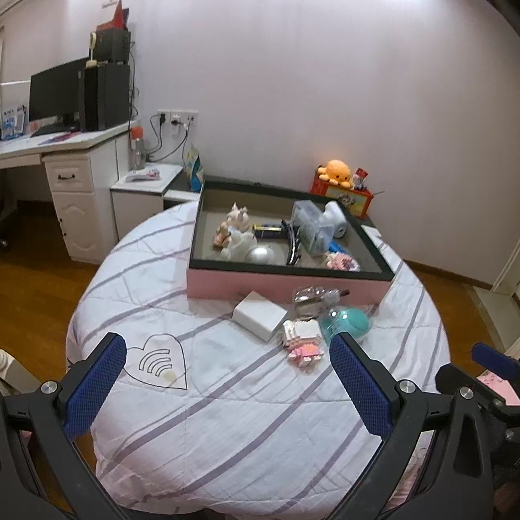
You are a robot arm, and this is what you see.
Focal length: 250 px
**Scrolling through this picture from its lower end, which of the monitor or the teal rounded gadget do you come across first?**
The teal rounded gadget.

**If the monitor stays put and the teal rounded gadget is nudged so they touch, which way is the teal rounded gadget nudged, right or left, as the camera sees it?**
Left.

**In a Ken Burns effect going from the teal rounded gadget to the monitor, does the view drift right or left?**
Left.

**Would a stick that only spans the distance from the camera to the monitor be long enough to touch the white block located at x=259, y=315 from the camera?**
Yes.

